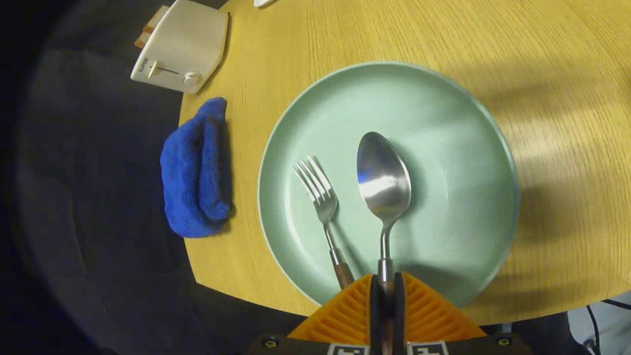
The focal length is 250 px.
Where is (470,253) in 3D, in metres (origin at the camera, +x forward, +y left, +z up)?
(0.124, -0.091, -0.055)

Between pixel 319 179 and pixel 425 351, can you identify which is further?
pixel 319 179

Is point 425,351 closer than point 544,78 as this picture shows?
Yes

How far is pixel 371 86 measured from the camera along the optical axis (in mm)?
172

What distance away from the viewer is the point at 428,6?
0.157 meters

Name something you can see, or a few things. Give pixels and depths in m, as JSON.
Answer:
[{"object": "fork", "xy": [323, 215], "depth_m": 0.194}, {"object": "spoon", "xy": [384, 187], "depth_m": 0.148}, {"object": "plate", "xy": [453, 145], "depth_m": 0.139}]

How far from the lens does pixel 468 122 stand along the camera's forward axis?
0.416ft

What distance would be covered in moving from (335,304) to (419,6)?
0.270 m

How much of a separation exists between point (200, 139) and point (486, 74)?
1.027 feet

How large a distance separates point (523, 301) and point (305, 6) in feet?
1.394

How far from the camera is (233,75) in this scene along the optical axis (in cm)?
34.7

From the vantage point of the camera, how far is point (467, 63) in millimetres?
139

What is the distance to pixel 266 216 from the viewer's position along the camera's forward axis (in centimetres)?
21.2

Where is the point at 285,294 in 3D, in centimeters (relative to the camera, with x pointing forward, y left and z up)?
(24.4, 4.2, -14.3)

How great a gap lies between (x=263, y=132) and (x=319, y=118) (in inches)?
3.76

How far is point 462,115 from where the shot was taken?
129 millimetres

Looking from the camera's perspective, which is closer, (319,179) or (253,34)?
(319,179)

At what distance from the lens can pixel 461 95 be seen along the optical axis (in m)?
0.121
